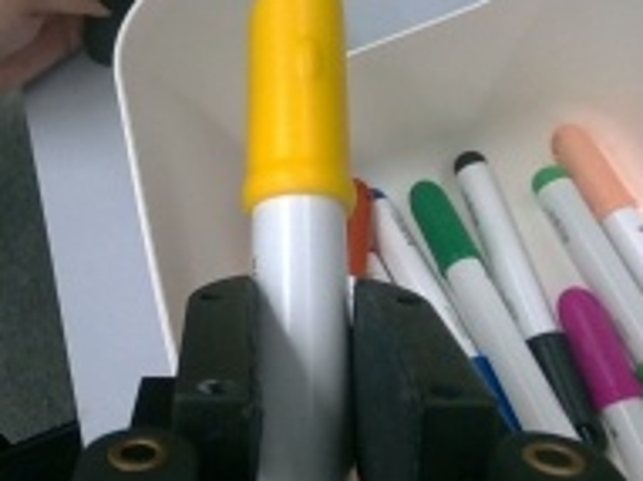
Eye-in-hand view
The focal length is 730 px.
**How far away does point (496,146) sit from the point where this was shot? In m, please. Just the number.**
0.32

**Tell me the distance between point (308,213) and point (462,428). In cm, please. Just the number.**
4

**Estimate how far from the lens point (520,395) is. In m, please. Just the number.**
0.27

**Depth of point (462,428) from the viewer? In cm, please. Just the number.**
7

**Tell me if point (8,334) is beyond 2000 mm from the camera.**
no

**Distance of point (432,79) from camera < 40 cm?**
yes

